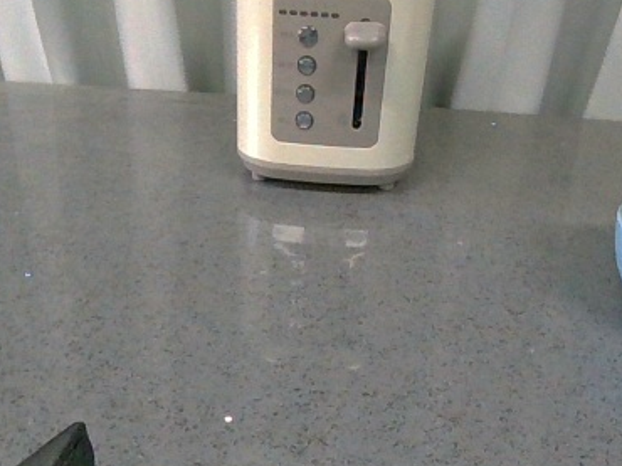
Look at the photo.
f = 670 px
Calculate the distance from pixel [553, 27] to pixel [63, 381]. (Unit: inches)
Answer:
Somewhere around 25.9 inches.
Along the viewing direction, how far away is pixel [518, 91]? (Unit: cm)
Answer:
I'd estimate 80.4 centimetres.
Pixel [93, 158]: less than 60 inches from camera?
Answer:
yes
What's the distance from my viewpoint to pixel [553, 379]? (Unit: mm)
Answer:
Approximately 356 millimetres.
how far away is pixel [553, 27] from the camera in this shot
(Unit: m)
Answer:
I'd estimate 0.768 metres.
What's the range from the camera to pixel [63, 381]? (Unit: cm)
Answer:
Roughly 33.6 centimetres from the viewpoint.
